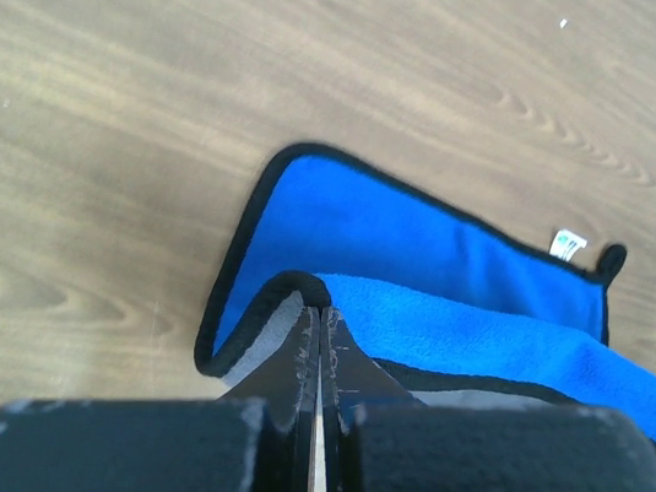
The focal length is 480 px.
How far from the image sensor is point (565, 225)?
35.8cm

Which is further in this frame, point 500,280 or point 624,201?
point 624,201

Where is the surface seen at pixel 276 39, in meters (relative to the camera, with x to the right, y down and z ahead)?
(-0.030, -0.120, 0.281)

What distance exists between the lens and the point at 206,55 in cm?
26.4

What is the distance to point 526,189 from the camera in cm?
34.6

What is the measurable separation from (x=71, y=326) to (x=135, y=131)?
0.102 meters

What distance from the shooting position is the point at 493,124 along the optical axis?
340 mm

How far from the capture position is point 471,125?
1.088ft

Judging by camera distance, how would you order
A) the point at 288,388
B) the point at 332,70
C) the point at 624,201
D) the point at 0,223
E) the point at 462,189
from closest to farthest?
the point at 288,388
the point at 0,223
the point at 332,70
the point at 462,189
the point at 624,201

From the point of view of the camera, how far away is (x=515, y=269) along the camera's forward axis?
332mm

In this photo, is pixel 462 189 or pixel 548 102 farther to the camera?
pixel 548 102

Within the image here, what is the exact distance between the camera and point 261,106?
0.274 meters

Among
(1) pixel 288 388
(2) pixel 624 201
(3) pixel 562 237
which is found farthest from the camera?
(2) pixel 624 201

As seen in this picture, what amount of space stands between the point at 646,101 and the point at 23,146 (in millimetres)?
461

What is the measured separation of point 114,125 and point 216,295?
10.0 cm

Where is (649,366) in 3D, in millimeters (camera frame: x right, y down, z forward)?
(258, 97, 380)

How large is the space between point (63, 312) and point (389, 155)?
203mm

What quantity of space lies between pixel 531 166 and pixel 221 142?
0.735ft

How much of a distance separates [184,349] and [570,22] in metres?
0.376

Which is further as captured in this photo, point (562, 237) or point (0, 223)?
point (562, 237)

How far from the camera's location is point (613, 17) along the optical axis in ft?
1.318

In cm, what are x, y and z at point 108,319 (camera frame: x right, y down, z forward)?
(-10.8, 3.6, 23.2)

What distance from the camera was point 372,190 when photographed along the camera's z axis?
295 millimetres
